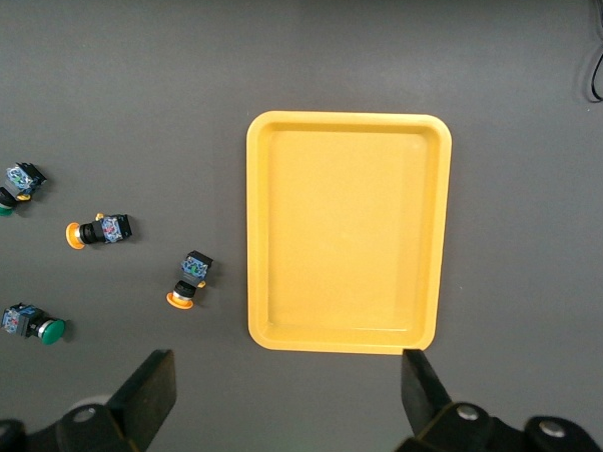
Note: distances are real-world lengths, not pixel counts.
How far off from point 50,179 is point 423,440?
2.076ft

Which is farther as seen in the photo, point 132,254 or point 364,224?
point 132,254

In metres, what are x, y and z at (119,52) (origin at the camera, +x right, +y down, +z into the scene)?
(-0.248, -0.237, 0.528)

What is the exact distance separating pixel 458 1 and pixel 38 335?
756 millimetres

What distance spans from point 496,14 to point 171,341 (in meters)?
0.65

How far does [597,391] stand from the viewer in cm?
57.3

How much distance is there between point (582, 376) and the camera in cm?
57.0

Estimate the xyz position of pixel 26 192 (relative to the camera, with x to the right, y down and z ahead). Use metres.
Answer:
(-0.395, -0.048, 0.556)

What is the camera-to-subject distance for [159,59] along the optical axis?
1.727 feet

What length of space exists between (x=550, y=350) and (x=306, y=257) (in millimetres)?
390

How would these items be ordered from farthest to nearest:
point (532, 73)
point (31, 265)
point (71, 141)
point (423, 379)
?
point (31, 265)
point (71, 141)
point (532, 73)
point (423, 379)

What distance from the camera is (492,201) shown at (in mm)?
532

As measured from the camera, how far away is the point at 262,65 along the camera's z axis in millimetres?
518

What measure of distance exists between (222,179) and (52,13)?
12.53 inches

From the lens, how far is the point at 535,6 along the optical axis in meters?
0.48

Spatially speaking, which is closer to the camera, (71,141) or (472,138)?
(472,138)

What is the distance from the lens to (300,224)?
55.2cm

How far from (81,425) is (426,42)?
1.774ft

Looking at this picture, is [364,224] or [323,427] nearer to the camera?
[364,224]

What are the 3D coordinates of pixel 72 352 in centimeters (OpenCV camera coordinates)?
(-36.7, 20.3, 62.1)

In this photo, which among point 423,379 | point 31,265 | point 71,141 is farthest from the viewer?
point 31,265

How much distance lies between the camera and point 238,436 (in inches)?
24.76

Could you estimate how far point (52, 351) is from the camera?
623 mm
